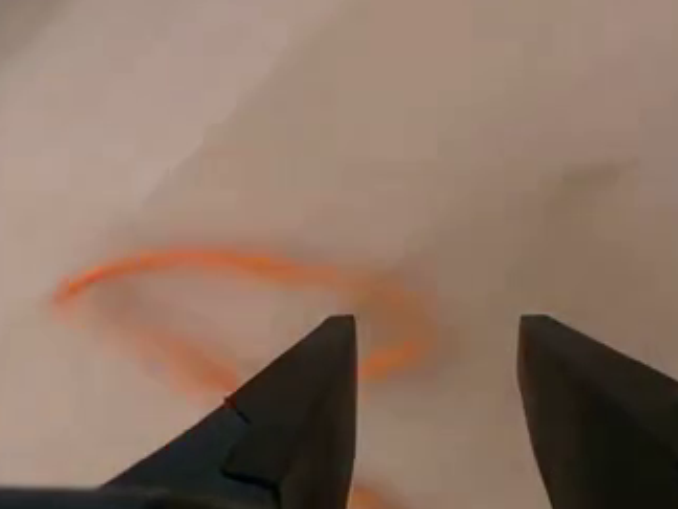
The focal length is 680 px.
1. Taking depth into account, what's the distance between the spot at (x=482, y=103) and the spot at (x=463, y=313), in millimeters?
The distance is about 43 mm.
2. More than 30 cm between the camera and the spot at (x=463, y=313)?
No
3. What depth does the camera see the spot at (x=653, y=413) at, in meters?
About 0.070 m.
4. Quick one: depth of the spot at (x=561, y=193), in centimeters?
13.4 cm or so.
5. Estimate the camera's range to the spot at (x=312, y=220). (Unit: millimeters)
146 mm from the camera.
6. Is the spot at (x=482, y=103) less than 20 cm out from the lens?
Yes
